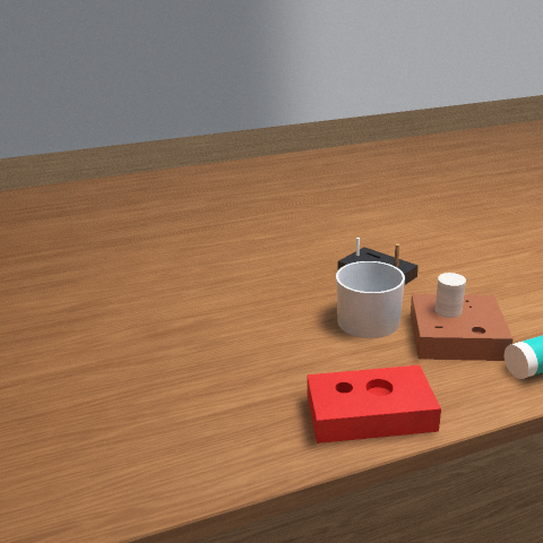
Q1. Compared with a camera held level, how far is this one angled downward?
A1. 27 degrees.

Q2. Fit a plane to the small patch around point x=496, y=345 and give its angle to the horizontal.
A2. 90 degrees.

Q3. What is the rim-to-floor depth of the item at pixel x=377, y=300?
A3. 74 millimetres.

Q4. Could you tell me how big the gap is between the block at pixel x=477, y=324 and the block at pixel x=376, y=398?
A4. 61 millimetres.

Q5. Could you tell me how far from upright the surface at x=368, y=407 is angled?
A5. 90 degrees.

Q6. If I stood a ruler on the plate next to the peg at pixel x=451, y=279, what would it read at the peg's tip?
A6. 53 millimetres.

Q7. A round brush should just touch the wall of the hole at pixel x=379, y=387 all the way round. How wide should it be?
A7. 33 millimetres.

